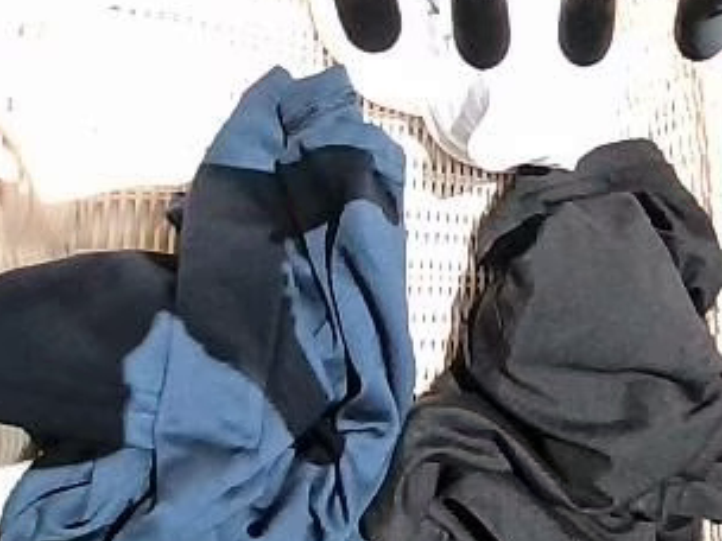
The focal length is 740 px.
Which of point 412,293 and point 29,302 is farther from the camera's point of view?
point 412,293

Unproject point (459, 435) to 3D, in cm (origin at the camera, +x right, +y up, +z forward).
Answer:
(4.3, -7.2, 32.5)

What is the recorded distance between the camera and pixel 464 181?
391 mm

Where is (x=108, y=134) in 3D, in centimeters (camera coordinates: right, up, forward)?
(-10.4, 5.8, 33.8)

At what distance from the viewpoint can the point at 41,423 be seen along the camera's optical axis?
25.1 centimetres

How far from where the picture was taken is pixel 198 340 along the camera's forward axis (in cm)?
26.7

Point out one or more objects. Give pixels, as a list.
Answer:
- blue garment (252, 425)
- black garment (585, 425)

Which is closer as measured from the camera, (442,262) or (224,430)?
(224,430)

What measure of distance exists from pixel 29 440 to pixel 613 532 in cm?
23.3

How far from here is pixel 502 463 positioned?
31.8cm

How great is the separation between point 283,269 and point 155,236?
0.257 feet

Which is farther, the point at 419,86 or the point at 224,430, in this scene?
the point at 419,86

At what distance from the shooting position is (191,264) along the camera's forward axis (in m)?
0.276

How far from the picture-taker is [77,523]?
246mm

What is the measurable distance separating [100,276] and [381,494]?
0.453ft

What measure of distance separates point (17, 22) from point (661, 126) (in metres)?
0.312

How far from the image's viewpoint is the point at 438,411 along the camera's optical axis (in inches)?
13.00

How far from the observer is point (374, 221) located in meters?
0.293
